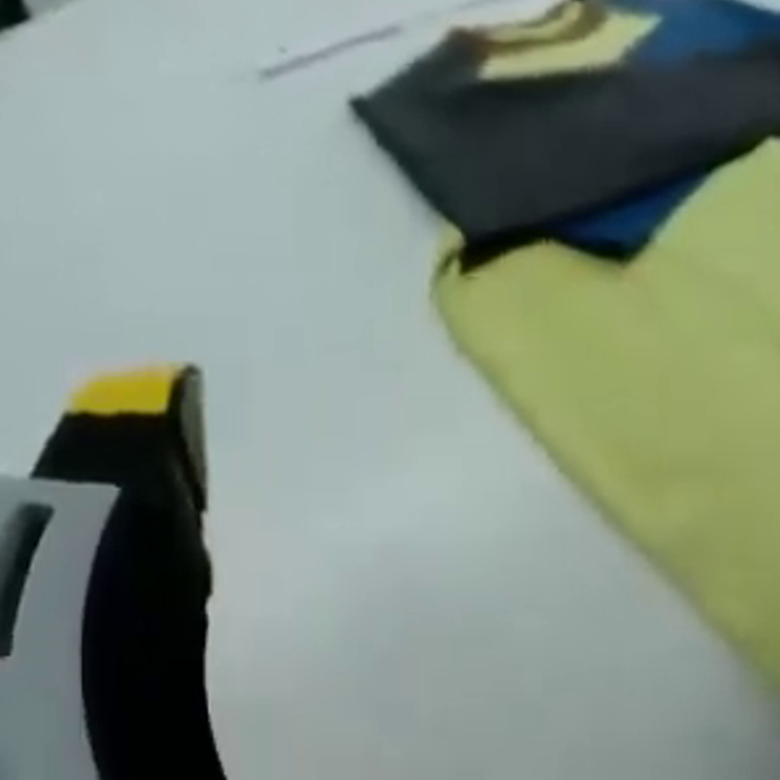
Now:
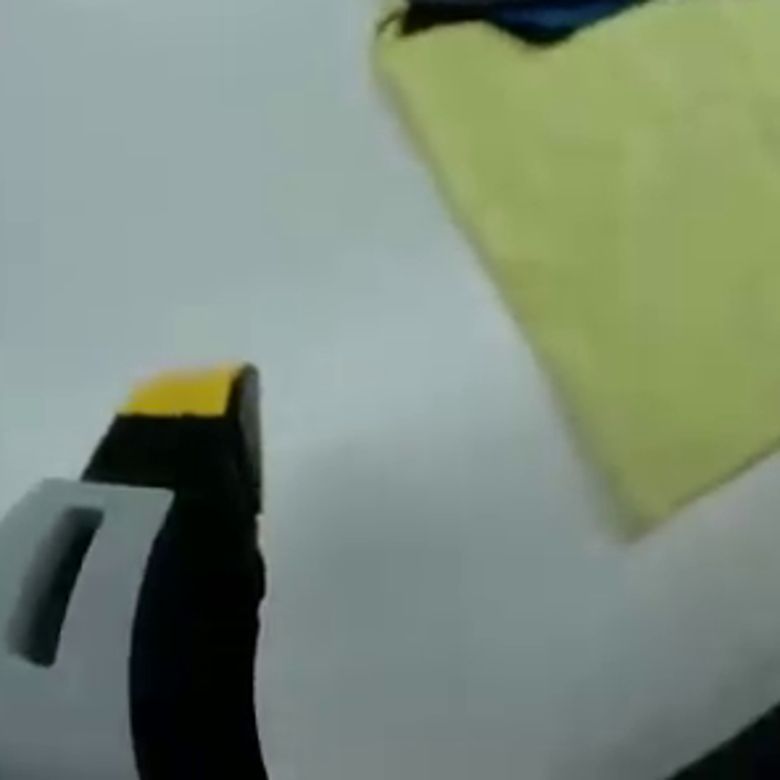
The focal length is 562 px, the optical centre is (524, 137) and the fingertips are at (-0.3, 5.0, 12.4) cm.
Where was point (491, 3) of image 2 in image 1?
[553, 219]
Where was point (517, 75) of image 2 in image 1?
[603, 304]
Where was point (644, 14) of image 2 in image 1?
[713, 190]
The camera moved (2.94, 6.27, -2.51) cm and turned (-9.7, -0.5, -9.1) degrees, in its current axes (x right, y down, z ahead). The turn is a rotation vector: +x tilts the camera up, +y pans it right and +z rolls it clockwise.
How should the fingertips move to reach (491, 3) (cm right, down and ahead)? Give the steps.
Match in image 1: (553, 219)
Lens distortion: small
With the camera's turn undone = (553, 219) rotated by (9.7, 0.5, 9.1) degrees = (552, 128)
Disparity in y = 128 - 3 = 125 px
Pixels from centre = 128 - 137 = -9 px
Depth = (focal length · move down - pixels from centre · move ahead) / disparity = (562 · 6.27 - (-9) · (-2.51)) / 125 = (3523.74 - 22.59) / 125 = 3501.15 / 125 = 28.0 cm
Right of the camera = (x - centre x) · depth / focal length = (491 - 524) · 28.0 / 562 = -1.6 cm
Down from the camera = (y - centre y) · depth / focal length = (3 - 137) · 28.0 / 562 = -6.7 cm
From the fingertips = (right, down, depth) - fingertips = (-1.6, -6.7, 28.0) - (-0.3, 5.0, 12.4) = (-1.3, -11.7, 15.6) cm
Between the fingers? no
